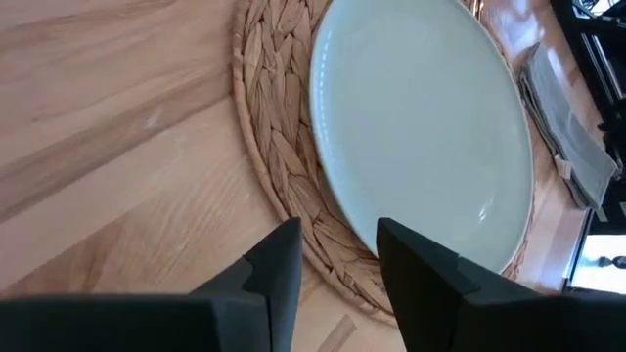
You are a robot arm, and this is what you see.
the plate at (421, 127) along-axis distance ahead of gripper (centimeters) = 16.9
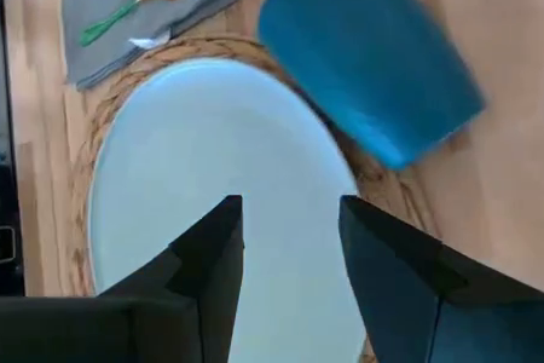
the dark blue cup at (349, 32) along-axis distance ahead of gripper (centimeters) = 8.7
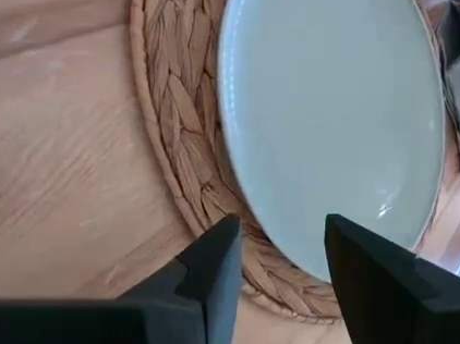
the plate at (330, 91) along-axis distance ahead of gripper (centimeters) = 17.8
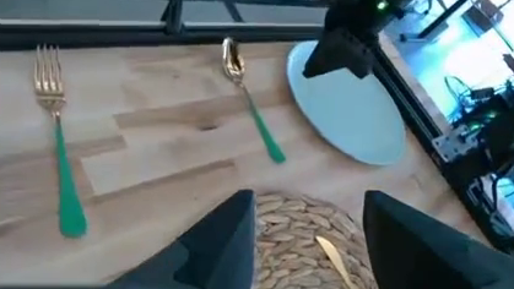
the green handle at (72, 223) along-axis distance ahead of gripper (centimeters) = 21.5
